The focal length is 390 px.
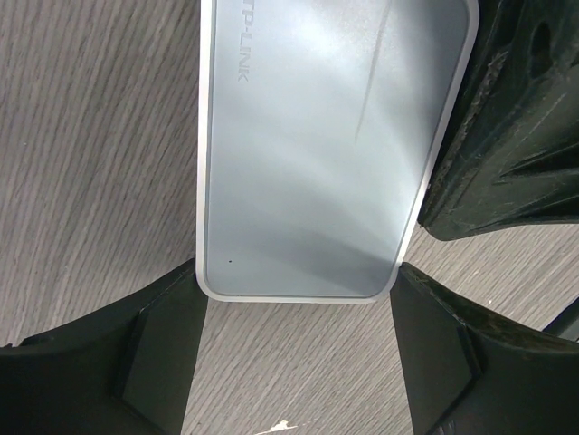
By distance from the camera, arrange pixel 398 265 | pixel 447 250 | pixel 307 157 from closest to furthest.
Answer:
pixel 307 157 → pixel 398 265 → pixel 447 250

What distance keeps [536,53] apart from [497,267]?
132 millimetres

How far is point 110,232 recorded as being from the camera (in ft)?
0.46

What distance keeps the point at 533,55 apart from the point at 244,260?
0.09m

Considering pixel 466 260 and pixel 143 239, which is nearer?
pixel 143 239

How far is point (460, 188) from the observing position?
0.11 m

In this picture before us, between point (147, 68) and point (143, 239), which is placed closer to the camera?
point (147, 68)

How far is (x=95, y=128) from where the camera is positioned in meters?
0.12

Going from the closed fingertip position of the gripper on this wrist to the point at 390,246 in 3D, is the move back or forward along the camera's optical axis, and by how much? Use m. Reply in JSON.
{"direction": "back", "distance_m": 0.021}

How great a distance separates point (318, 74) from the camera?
0.324 feet

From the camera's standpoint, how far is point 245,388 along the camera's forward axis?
0.632 ft

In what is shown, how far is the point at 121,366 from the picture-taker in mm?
80

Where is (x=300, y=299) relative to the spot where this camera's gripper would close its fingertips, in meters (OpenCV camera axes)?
(0.002, 0.010, -0.014)

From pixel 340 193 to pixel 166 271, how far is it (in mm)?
77

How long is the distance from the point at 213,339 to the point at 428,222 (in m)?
0.10

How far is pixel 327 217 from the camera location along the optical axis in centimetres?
12.0

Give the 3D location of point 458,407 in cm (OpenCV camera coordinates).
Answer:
(3.6, 4.1, 8.2)

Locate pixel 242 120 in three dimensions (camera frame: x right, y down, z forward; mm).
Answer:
(-12, -25, 103)

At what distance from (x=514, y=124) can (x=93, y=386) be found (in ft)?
0.31

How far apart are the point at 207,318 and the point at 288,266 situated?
0.06 metres

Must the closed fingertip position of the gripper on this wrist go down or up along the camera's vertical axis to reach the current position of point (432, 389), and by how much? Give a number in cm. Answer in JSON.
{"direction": "down", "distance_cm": 2.5}

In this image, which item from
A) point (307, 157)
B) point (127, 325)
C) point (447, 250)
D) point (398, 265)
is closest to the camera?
point (127, 325)

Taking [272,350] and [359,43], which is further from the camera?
[272,350]

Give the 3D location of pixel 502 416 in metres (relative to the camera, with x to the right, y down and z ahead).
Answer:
(0.036, 0.034, 0.064)

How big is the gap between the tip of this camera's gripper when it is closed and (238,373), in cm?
7.2

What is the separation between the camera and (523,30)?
2.82 inches

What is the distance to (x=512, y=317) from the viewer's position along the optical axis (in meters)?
0.20
